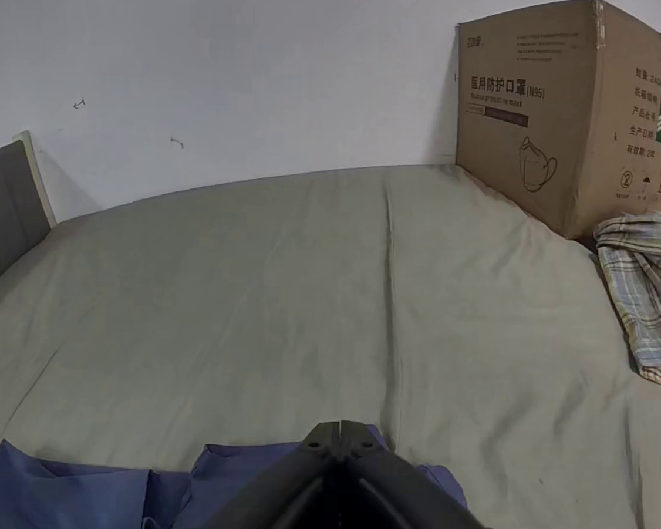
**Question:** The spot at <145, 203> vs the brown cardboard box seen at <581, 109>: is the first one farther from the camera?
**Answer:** Yes.

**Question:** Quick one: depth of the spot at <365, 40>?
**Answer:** 87.9 cm.

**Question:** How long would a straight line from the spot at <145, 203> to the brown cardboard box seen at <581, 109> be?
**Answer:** 118.5 cm.

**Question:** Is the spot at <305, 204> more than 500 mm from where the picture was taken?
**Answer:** Yes.

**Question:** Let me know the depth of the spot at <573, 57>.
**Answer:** 45.1 cm.

